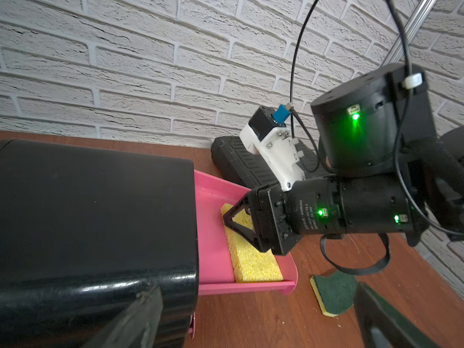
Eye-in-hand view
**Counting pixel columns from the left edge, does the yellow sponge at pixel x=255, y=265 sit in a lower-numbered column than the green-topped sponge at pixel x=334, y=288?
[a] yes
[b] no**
[a] yes

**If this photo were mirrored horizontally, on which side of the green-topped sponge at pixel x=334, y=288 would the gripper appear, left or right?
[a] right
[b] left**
[a] right

